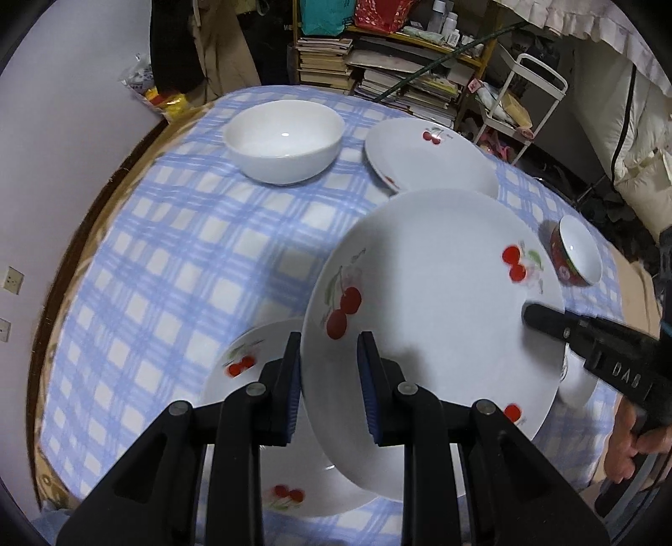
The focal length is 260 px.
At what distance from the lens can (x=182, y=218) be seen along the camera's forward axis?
0.256 meters

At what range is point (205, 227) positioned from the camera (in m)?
0.253

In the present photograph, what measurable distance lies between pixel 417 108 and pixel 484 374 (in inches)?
39.01

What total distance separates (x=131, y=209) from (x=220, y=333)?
230 millimetres

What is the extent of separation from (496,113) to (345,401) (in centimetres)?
86.2

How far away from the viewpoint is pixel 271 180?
256mm

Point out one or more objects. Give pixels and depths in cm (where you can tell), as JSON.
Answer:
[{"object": "red-walled bowl", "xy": [576, 252]}, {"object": "plain white bowl", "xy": [284, 143], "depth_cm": 28.8}, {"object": "big cherry plate", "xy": [433, 303], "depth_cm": 14.4}]

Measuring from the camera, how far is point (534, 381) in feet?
0.399

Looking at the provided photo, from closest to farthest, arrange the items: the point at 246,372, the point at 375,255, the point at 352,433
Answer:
the point at 352,433
the point at 375,255
the point at 246,372

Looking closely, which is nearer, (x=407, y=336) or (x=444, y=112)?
(x=407, y=336)

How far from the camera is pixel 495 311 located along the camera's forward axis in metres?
0.144

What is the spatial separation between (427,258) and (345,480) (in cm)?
19.4

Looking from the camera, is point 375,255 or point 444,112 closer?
point 375,255

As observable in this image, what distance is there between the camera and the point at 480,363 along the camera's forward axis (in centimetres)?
13.9

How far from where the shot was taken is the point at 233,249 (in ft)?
0.806

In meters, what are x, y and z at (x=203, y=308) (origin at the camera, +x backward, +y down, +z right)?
(-0.222, 0.033, -0.123)

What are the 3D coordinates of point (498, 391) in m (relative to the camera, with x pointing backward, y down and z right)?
(-0.131, 0.076, 0.107)

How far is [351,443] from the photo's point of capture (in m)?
0.097
